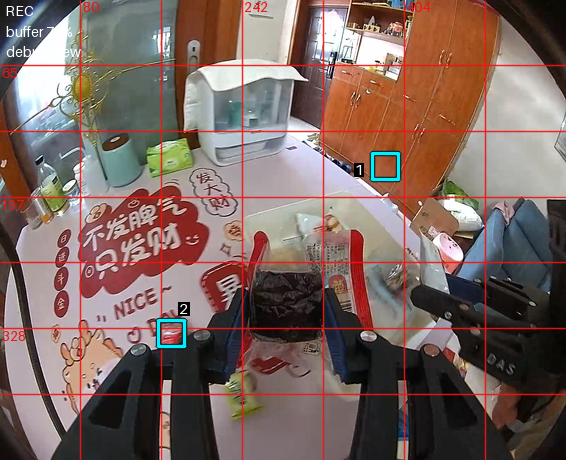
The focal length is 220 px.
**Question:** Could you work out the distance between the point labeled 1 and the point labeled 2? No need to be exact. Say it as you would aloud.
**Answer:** one hundred ninety-four centimetres

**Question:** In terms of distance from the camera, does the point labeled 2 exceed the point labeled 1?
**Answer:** no

